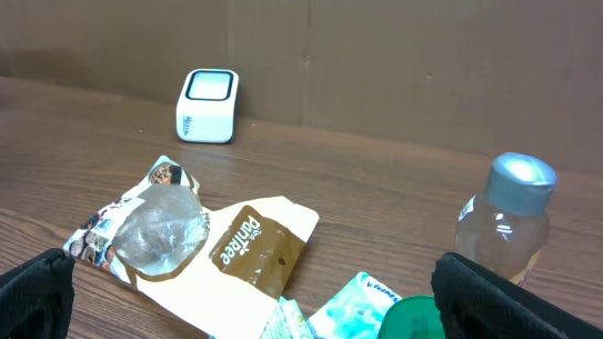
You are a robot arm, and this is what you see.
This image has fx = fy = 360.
Input: In this image, is the snack bag at pixel (x=207, y=259) less than 0.4 m from the tips of the fingers? True or false?
Output: true
Input: Determine how far the end effector tips are from the bottle. Use m. Reply in plain English.
Output: It's 0.18 m.
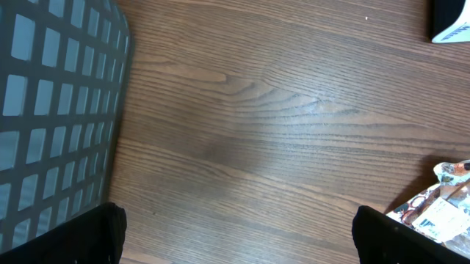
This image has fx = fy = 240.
Input: Determine how far the end effector tips are from the tall grey plastic basket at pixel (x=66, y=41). Use m. Reply in plain English.
Output: It's 0.20 m.
